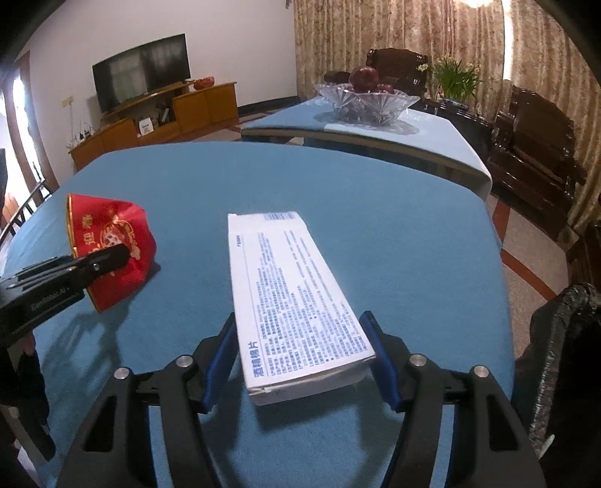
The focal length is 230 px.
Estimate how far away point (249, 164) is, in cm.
31.5
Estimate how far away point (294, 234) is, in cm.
14.8
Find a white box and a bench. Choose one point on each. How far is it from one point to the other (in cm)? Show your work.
White box: at (297, 297), depth ≈ 10.9 cm
Bench: at (376, 210), depth ≈ 22.3 cm
Difference in the image plane ≈ 10.2 cm
Depth difference = 22.3 − 10.9 = 11.4 cm
Total distance = √(difference in the image plane² + depth difference²) = √(10.2² + 11.4²) = 15.3 cm
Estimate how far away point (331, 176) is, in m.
0.27
